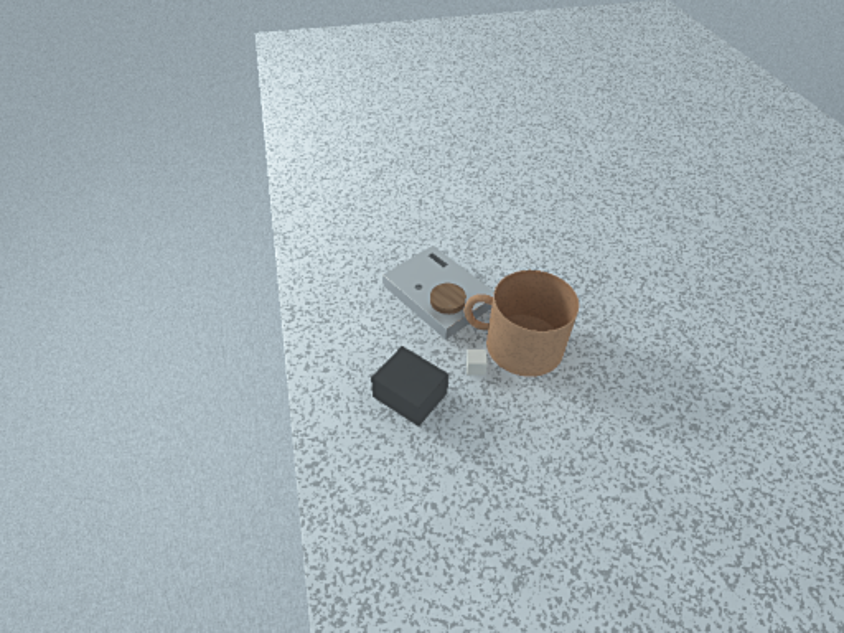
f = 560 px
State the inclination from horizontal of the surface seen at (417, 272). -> 0 degrees
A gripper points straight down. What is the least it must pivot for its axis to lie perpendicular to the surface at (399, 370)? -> 0 degrees
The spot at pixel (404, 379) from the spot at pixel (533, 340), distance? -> 150mm
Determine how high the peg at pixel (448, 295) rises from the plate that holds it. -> 10mm
